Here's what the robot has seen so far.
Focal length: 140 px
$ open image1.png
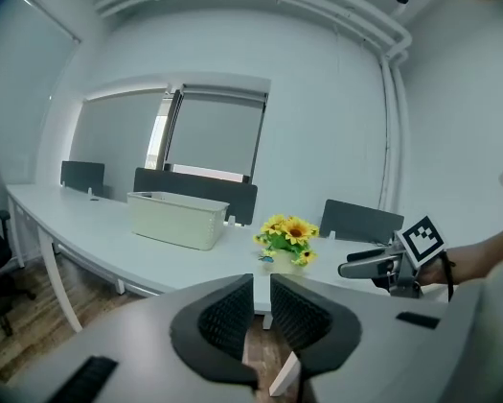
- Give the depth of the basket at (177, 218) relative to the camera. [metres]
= 0.434
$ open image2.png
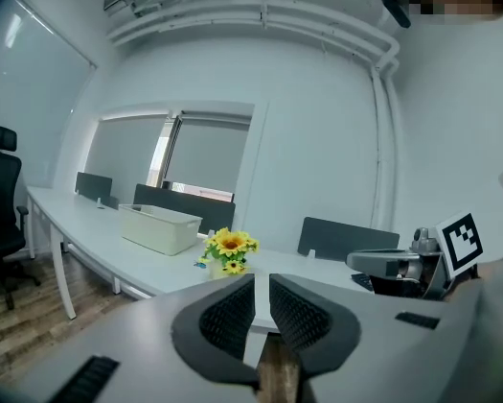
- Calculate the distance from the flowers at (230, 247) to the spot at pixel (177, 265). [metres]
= 0.225
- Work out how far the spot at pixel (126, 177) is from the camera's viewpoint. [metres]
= 1.162
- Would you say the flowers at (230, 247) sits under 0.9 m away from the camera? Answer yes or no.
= Yes.
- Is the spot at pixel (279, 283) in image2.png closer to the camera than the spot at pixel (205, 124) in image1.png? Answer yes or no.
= Yes.
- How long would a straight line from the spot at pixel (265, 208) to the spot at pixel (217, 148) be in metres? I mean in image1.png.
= 0.586
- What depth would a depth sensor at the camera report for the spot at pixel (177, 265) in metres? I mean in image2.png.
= 0.459
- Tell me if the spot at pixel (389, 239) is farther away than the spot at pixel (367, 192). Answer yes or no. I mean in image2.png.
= No.
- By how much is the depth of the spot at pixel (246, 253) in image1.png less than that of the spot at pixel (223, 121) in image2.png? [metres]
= 0.699
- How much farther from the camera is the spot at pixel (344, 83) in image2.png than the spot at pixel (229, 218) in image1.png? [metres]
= 0.145
